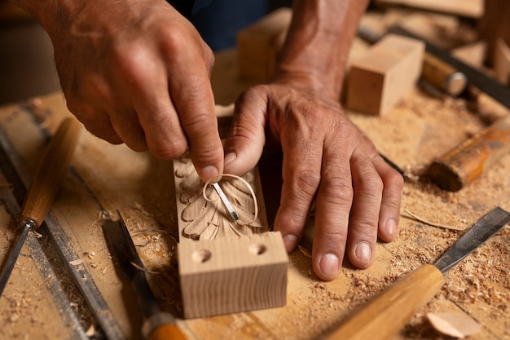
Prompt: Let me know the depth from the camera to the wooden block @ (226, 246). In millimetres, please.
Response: Approx. 431 millimetres

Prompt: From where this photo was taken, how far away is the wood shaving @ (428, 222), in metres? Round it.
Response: Approx. 0.52 metres

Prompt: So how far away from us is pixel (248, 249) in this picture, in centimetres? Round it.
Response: Approx. 43 centimetres

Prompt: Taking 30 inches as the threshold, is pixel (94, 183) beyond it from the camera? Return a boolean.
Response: False

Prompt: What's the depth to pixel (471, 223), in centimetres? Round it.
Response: Approx. 52 centimetres

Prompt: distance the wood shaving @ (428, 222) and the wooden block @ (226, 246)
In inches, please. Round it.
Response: Approx. 6 inches

